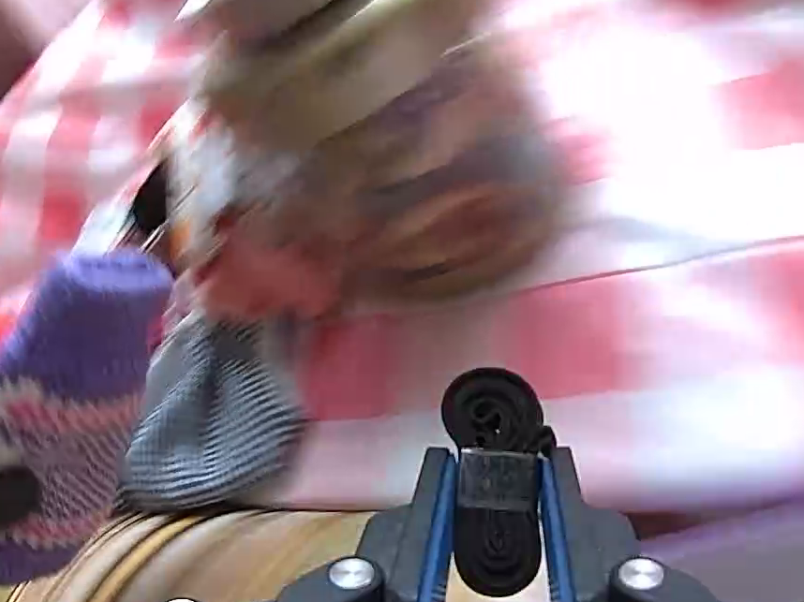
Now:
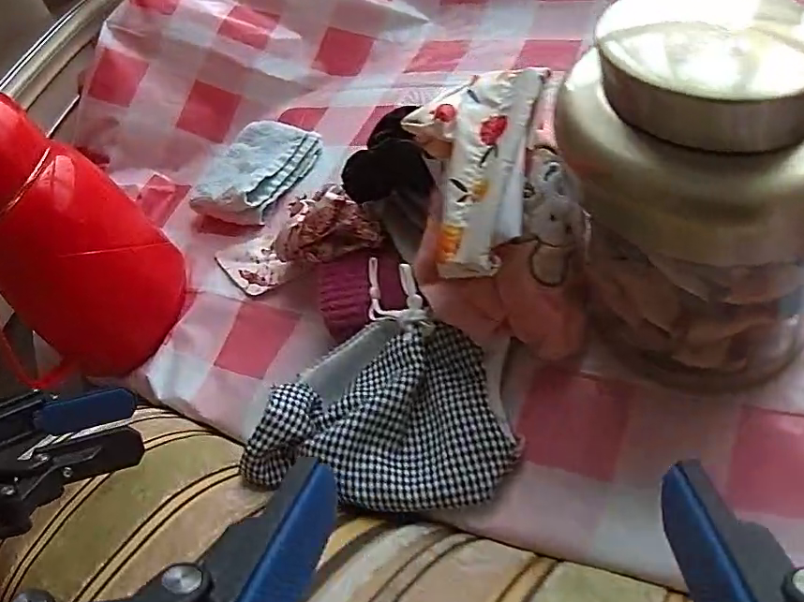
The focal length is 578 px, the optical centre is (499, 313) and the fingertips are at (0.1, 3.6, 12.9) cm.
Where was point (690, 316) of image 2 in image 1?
[385, 216]
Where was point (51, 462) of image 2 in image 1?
out of view
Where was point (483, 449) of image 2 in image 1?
[266, 420]
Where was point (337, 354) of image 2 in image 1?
[149, 373]
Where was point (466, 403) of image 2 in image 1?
[248, 382]
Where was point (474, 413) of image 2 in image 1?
[256, 388]
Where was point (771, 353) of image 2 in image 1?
[516, 226]
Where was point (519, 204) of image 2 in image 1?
[222, 181]
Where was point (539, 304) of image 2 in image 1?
[276, 265]
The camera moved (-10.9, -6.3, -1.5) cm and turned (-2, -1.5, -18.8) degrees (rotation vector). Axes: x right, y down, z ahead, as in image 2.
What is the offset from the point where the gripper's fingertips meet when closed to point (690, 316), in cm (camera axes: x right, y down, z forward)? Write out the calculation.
Same point in image 1: (385, 216)
Lens distortion: small
Without the rotation = (385, 216) rotated by (2, 1.5, 18.8) degrees = (440, 167)
Shift in x = 440 − 690 = -250 px
Pixels from centre = 440 − 499 = -59 px
Depth = (focal length × move right − pixels from centre × move ahead) / shift = (578 × (-10.9) − (-59) × (-1.5)) / (-250) = (-6300.2 − 88.5) / (-250) = -6388.7 / (-250) = 25.6 cm
Right of the camera ≈ 8.8 cm
Down from the camera ≈ 0.1 cm
Offset = (right, down, depth) − fingertips = (8.8, 0.1, 25.6) − (0.1, 3.6, 12.9) = (8.7, -3.5, 12.7) cm
Between the fingers? no
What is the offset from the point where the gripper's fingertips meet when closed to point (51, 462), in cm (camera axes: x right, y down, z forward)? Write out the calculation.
Same point in image 1: out of view, so can't triangulate
Depth by eye ≈ 18.3 cm
Right of the camera ≈ -18.9 cm
Down from the camera ≈ 6.3 cm
Offset = (right, down, depth) − fingertips = (-18.9, 6.3, 18.3) − (0.1, 3.6, 12.9) = (-19.0, 2.7, 5.4) cm
Between the fingers? no
